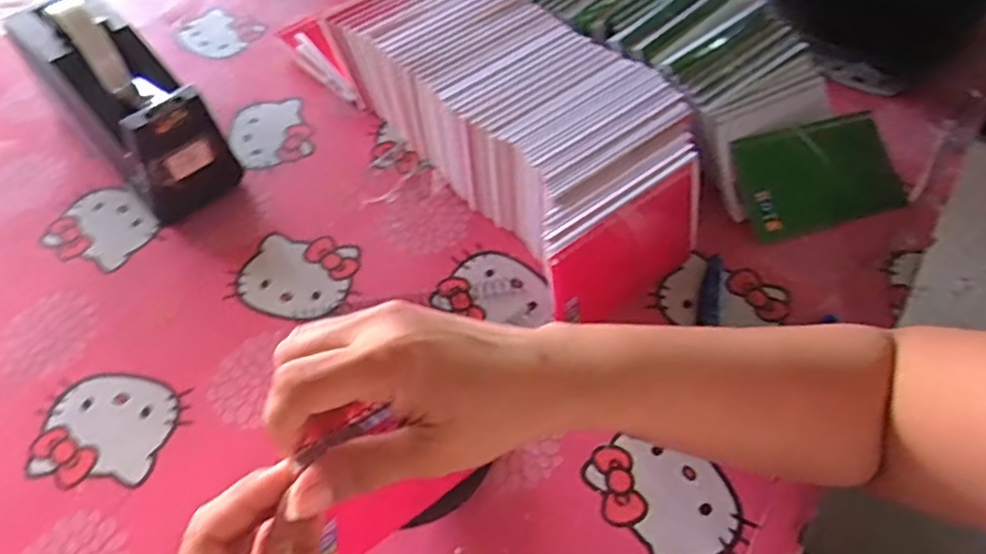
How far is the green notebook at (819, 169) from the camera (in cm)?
49.0
